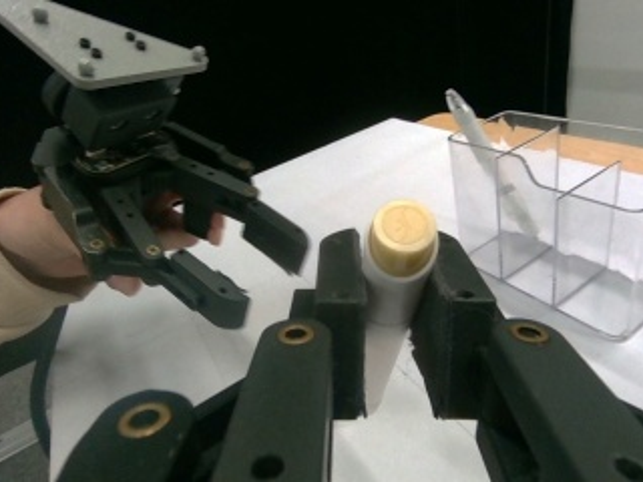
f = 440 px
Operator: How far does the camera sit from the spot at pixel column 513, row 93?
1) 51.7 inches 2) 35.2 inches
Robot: 1) 51.7 inches
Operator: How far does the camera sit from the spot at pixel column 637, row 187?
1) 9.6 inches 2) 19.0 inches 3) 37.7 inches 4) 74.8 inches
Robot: 1) 9.6 inches
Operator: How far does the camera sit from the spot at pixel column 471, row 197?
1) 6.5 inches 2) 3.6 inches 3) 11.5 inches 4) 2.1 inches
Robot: 3) 11.5 inches
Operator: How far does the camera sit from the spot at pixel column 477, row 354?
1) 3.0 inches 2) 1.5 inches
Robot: 1) 3.0 inches
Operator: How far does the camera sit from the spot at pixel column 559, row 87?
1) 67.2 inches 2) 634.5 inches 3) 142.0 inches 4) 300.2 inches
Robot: 1) 67.2 inches
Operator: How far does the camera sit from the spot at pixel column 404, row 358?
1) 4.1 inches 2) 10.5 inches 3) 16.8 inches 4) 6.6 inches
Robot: 2) 10.5 inches
